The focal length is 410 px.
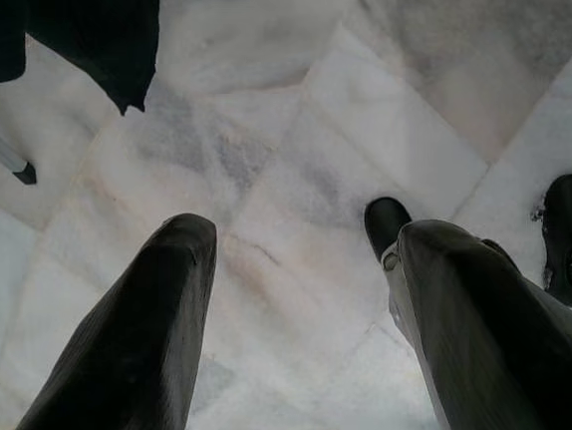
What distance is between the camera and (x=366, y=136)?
2.041 feet

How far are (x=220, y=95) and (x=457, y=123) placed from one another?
0.36 m

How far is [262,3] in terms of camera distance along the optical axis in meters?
0.62

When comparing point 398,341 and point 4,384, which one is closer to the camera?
point 398,341

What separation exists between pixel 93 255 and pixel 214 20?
1.422ft

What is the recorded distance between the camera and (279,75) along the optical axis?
2.058 ft

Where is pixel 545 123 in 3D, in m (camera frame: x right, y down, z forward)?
(0.380, -0.134, 0.595)

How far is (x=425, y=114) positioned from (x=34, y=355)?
771mm

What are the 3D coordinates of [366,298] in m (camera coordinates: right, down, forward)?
(0.126, 0.131, 0.644)

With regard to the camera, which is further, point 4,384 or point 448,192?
point 4,384

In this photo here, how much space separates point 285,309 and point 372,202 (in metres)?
0.22

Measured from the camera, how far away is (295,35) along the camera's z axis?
2.035 ft

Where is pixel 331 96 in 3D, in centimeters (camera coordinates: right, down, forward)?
(7.0, -18.2, 62.2)

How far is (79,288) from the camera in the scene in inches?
27.20

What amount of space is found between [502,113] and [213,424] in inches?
26.63

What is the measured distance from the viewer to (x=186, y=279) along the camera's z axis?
2.71 inches

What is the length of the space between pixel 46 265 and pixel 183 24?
46.5 centimetres

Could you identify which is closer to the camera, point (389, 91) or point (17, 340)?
point (389, 91)

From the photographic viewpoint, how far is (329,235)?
641 millimetres

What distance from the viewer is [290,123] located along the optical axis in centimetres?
63.2

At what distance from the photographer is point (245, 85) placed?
0.63 m
